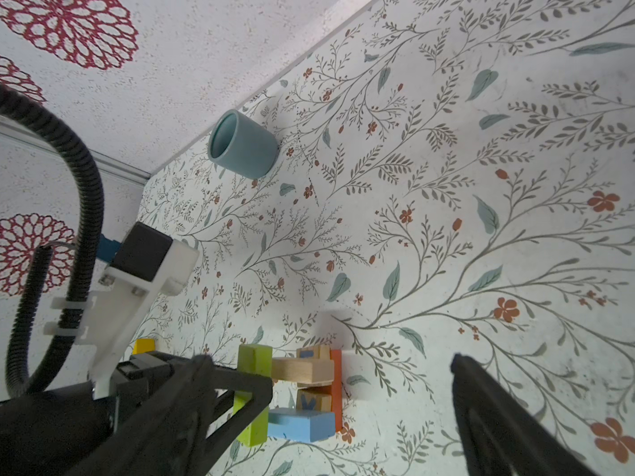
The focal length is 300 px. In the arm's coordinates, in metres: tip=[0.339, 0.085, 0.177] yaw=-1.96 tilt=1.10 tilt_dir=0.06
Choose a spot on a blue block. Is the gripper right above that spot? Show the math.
Blue block: at (301, 424)
Spot straight below the gripper: (483, 366)
Offset right in the image ≈ -0.117 m
Offset up in the image ≈ -0.035 m
Image right, in the arm's axes = (cos(yaw), sin(yaw)) = (cos(-1.96), sin(-1.96)) = (-0.379, -0.925)
Image up, in the arm's axes = (-sin(yaw), cos(yaw)) = (0.925, -0.379)
Move = offset right × image right + offset up × image up = -0.117 × (-0.379, -0.925) + (-0.035) × (0.925, -0.379) = (0.012, 0.121) m
Goal = tip + move = (0.339, 0.085) + (0.012, 0.121) = (0.351, 0.206) m
Length of the move = √(0.012² + 0.121²) = 0.122 m
Lined up (within 0.02 m)? 0.122 ≥ 0.02, so no
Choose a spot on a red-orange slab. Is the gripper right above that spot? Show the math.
Red-orange slab: at (336, 387)
Spot straight below the gripper: (483, 366)
Offset right in the image ≈ -0.124 m
Offset up in the image ≈ -0.015 m
Image right, in the arm's axes = (cos(yaw), sin(yaw)) = (cos(-1.96), sin(-1.96)) = (-0.379, -0.925)
Image up, in the arm's axes = (-sin(yaw), cos(yaw)) = (0.925, -0.379)
Move = offset right × image right + offset up × image up = -0.124 × (-0.379, -0.925) + (-0.015) × (0.925, -0.379) = (0.033, 0.120) m
Goal = tip + move = (0.339, 0.085) + (0.033, 0.120) = (0.372, 0.205) m
Length of the move = √(0.033² + 0.120²) = 0.124 m
Lined up (within 0.02 m)? 0.124 ≥ 0.02, so no
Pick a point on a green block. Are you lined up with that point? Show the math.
Green block: at (255, 359)
Spot straight below the gripper: (483, 366)
Offset right in the image ≈ -0.142 m
Offset up in the image ≈ 0.006 m
Image right, in the arm's axes = (cos(yaw), sin(yaw)) = (cos(-1.96), sin(-1.96)) = (-0.379, -0.925)
Image up, in the arm's axes = (-sin(yaw), cos(yaw)) = (0.925, -0.379)
Move = offset right × image right + offset up × image up = -0.142 × (-0.379, -0.925) + 0.006 × (0.925, -0.379) = (0.059, 0.129) m
Goal = tip + move = (0.339, 0.085) + (0.059, 0.129) = (0.398, 0.214) m
Length of the move = √(0.059² + 0.129²) = 0.142 m
Lined up (within 0.02 m)? 0.142 ≥ 0.02, so no
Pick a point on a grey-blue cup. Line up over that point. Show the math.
Grey-blue cup: at (242, 146)
Spot straight below the gripper: (483, 366)
Offset right in the image ≈ -0.234 m
Offset up in the image ≈ 0.248 m
Image right, in the arm's axes = (cos(yaw), sin(yaw)) = (cos(-1.96), sin(-1.96)) = (-0.379, -0.925)
Image up, in the arm's axes = (-sin(yaw), cos(yaw)) = (0.925, -0.379)
Move = offset right × image right + offset up × image up = -0.234 × (-0.379, -0.925) + 0.248 × (0.925, -0.379) = (0.318, 0.122) m
Goal = tip + move = (0.339, 0.085) + (0.318, 0.122) = (0.657, 0.207) m
Length of the move = √(0.318² + 0.122²) = 0.341 m
Lined up before moving (within 0.02 m)? 0.341 ≥ 0.02, so no
